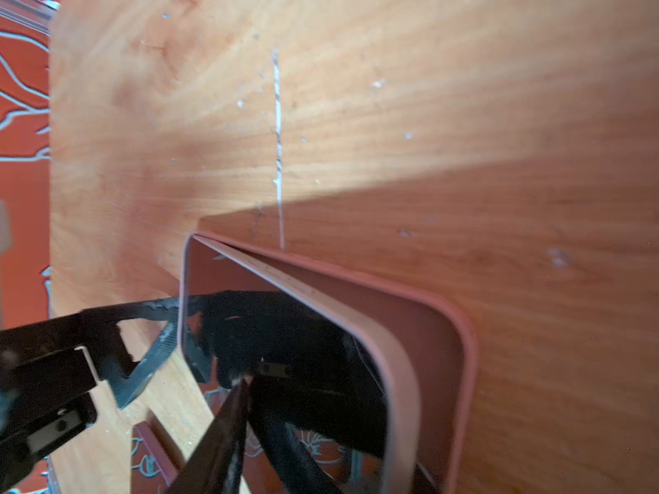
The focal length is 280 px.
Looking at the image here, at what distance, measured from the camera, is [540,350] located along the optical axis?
76 millimetres

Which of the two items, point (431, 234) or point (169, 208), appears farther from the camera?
point (169, 208)

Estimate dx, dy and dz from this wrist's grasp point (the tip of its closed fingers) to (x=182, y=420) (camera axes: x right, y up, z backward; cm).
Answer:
(-8.9, -6.2, -8.6)

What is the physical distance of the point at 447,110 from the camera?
85mm

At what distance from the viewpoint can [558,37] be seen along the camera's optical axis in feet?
0.233

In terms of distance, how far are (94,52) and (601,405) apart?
44.0 cm

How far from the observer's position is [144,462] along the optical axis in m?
0.198

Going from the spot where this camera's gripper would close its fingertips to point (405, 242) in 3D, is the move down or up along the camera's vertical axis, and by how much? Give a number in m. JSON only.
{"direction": "up", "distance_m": 0.049}

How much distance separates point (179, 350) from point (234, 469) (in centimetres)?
12.9

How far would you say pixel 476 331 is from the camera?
0.083m

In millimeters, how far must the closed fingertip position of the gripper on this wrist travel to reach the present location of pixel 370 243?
55

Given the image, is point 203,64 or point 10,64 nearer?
point 203,64

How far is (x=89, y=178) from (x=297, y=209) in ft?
1.045

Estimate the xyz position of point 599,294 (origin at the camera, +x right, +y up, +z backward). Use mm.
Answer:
(60, -10, -70)

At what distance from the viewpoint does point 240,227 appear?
140mm

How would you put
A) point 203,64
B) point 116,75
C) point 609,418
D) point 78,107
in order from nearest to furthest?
point 609,418
point 203,64
point 116,75
point 78,107

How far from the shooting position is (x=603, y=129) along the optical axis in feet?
0.223

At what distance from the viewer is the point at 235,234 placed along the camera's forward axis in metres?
0.142

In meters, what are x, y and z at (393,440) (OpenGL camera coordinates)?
(0.015, -0.044, -0.070)

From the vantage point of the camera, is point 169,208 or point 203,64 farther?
point 169,208

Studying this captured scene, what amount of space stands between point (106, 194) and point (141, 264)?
0.108 m

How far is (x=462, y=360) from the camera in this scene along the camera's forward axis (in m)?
0.085

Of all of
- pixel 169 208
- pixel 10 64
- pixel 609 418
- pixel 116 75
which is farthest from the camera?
pixel 10 64

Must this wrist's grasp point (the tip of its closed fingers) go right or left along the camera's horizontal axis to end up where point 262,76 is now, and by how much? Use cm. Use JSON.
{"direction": "left", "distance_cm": 2.1}

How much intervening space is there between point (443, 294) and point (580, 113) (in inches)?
2.04

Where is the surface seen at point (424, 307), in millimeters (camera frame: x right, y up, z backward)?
(29, -17, -89)

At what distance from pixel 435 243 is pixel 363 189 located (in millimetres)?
30
